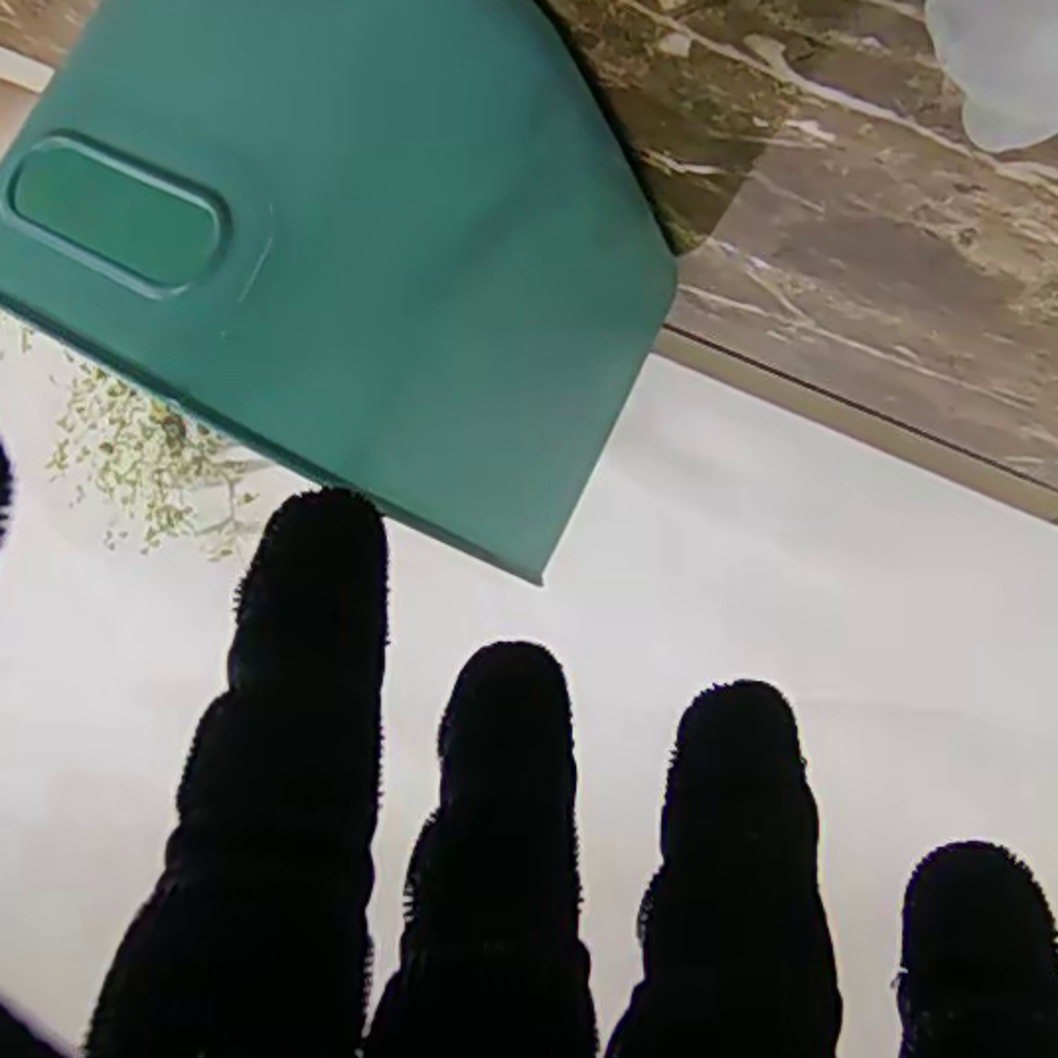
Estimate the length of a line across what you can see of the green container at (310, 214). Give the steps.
Actual size: about 23.4 cm
Opposite edges: (79, 41), (642, 360)
Size in the image = sqrt((642 - 79)^2 + (360 - 41)^2) = 647 px
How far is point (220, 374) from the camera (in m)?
0.273
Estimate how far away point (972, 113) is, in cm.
22.2
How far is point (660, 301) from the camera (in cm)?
44.1
